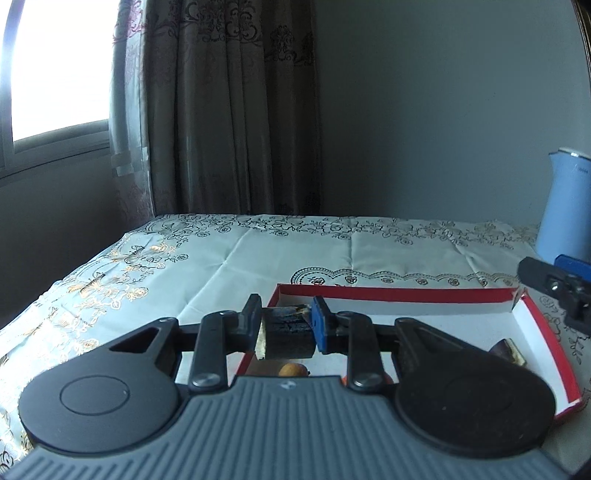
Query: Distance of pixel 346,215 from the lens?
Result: The camera is 131.4 cm from pixel 346,215.
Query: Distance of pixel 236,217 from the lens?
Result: The camera is 62.7 cm from pixel 236,217.
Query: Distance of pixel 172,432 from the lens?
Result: The camera is 4.1 cm from pixel 172,432.
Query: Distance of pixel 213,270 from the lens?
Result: The camera is 41.6 cm from pixel 213,270.
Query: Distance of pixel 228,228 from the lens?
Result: The camera is 55.9 cm from pixel 228,228.
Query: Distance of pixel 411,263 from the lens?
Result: The camera is 41.1 cm from pixel 411,263.
